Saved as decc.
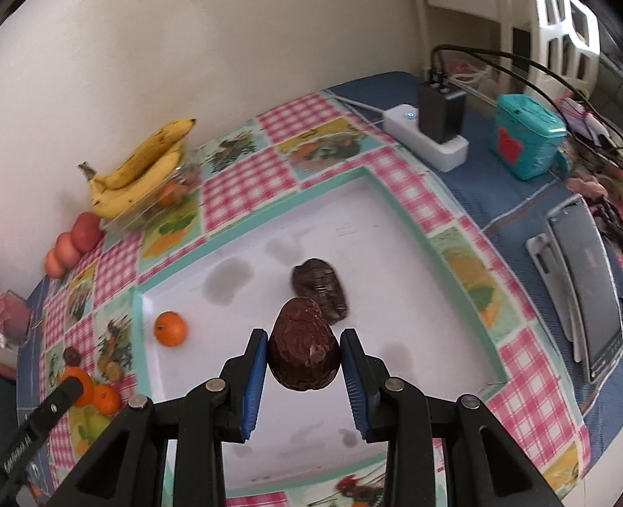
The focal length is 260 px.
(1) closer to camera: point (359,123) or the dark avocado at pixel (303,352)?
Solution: The dark avocado at pixel (303,352)
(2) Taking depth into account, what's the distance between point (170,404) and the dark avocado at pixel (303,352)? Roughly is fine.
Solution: 6 centimetres
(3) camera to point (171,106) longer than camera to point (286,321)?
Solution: Yes
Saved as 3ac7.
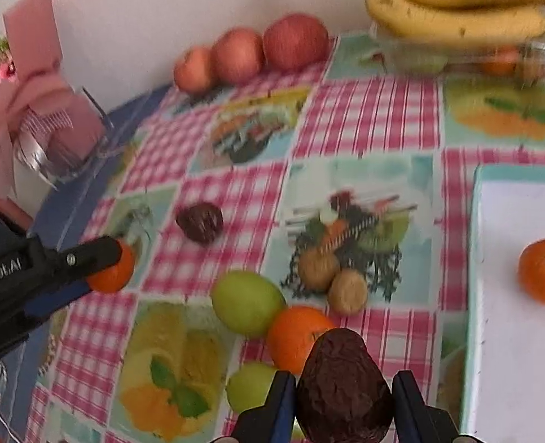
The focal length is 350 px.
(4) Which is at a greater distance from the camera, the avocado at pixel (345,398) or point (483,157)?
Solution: Point (483,157)
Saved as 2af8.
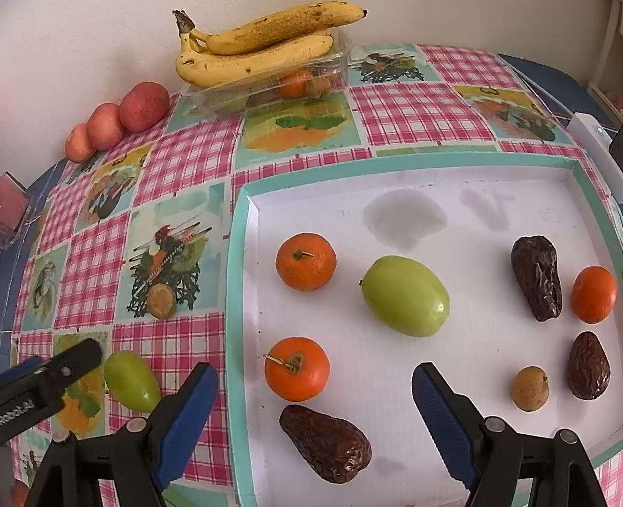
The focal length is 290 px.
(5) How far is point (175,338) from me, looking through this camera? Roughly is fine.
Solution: 19 centimetres
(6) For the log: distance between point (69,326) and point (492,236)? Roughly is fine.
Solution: 41 centimetres
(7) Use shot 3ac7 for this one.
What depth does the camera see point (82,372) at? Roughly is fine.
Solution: 28 centimetres
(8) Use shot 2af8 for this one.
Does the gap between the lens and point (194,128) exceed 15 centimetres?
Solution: Yes
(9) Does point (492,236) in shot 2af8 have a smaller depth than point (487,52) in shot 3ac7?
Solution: Yes
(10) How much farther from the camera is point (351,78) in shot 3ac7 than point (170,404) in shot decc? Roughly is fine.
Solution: 28 centimetres
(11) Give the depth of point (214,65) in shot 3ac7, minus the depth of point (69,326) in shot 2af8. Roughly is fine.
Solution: 20 centimetres
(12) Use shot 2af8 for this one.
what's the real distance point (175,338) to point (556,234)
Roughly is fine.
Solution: 31 centimetres
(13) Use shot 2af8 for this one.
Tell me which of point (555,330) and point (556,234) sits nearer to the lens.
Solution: Point (555,330)
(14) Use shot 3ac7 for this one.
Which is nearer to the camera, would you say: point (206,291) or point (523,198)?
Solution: Point (523,198)
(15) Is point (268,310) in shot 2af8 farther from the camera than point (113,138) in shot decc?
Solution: No
